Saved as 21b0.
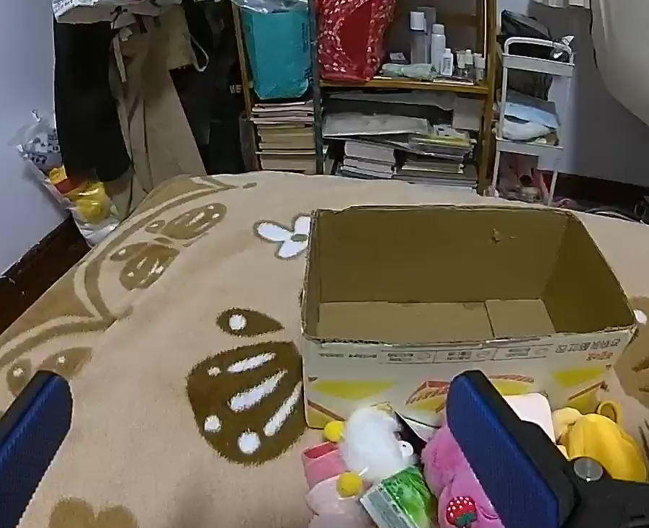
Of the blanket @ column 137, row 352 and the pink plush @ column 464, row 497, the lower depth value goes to the pink plush.
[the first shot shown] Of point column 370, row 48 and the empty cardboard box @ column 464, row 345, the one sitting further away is point column 370, row 48.
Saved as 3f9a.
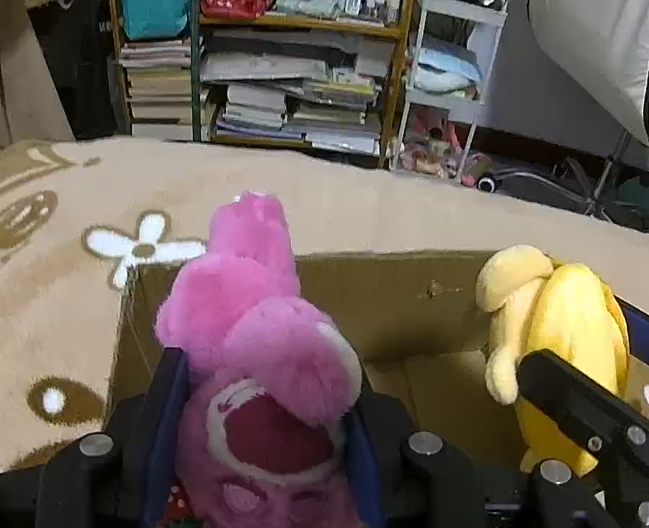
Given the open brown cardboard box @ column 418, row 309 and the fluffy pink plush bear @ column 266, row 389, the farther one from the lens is the open brown cardboard box.
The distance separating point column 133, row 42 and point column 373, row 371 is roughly 932 millimetres.
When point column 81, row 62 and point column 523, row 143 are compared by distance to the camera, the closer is point column 81, row 62.
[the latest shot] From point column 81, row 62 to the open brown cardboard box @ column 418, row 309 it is 1080 millimetres.
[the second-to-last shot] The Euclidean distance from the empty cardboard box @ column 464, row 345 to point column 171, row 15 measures 1157 millimetres.
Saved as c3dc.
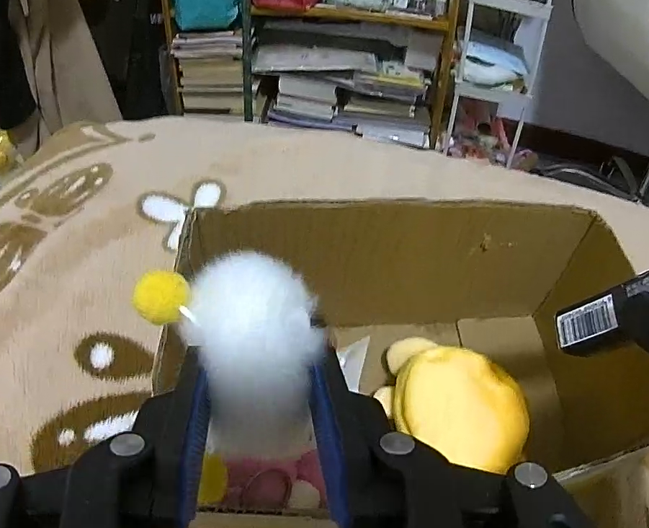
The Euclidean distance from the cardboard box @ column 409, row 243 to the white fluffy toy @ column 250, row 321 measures 155 millimetres.
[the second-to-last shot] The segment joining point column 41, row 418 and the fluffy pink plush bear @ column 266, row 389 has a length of 239 millimetres.
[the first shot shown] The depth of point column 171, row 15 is 1019 millimetres.
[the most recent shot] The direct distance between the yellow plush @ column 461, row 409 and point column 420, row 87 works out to 961 millimetres.
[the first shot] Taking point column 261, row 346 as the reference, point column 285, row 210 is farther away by 191 millimetres.
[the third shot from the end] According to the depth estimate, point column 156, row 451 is 310 millimetres from the camera.
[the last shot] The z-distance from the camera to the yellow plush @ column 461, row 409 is 223 millimetres.
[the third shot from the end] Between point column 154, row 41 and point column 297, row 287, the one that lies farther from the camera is point column 154, row 41.
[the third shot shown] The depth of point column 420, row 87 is 1022 millimetres.
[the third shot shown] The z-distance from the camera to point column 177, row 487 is 68 millimetres.
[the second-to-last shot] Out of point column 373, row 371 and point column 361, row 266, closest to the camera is point column 361, row 266.
